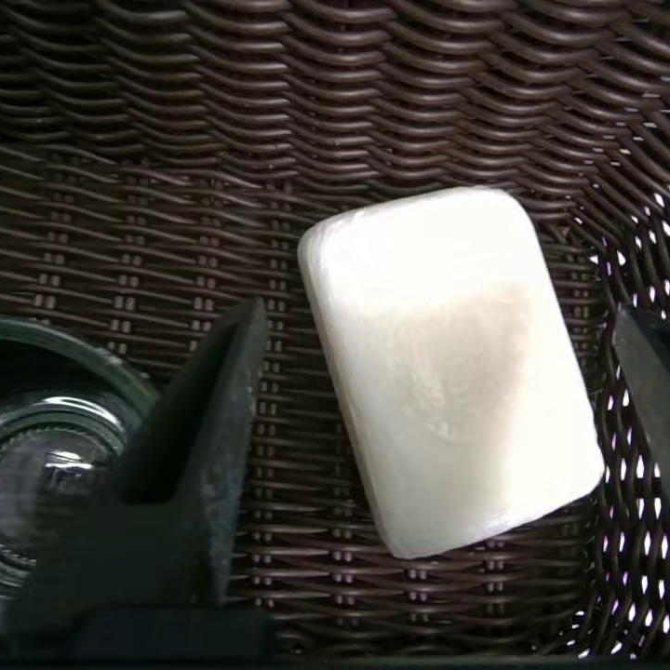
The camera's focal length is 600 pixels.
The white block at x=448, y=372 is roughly 6.4 centimetres across.
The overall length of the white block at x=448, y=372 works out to 9.1 centimetres.
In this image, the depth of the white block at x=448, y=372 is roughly 15.6 centimetres.
